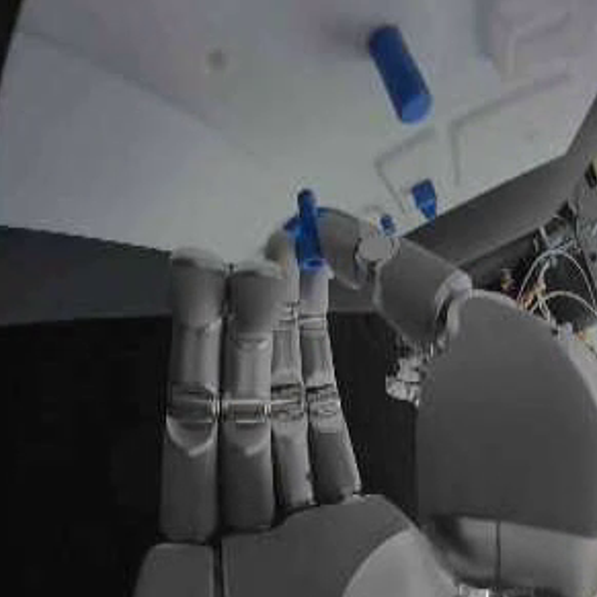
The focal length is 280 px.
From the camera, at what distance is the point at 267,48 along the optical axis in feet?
0.342

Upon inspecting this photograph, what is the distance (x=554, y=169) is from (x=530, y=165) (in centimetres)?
8.1

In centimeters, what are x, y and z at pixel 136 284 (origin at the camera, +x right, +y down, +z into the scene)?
(-17.3, -1.6, 27.3)

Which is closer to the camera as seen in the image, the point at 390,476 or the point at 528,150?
the point at 528,150

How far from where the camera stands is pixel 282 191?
21.1 cm

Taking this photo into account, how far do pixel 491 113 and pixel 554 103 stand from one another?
76 millimetres

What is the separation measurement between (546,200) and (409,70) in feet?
1.602

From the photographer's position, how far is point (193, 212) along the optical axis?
7.78 inches

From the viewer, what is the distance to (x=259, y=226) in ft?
0.796

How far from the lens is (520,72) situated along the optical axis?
0.132m

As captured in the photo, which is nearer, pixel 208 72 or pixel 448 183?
pixel 208 72

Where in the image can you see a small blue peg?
(308, 228)

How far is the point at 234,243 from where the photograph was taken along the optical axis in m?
0.252

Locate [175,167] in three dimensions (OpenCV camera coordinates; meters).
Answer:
(-0.074, -0.062, 0.153)

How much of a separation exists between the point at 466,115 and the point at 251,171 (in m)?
0.162

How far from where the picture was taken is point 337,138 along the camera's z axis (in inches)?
6.80

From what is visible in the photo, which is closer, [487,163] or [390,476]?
[487,163]

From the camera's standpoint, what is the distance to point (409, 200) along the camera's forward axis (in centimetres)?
27.1
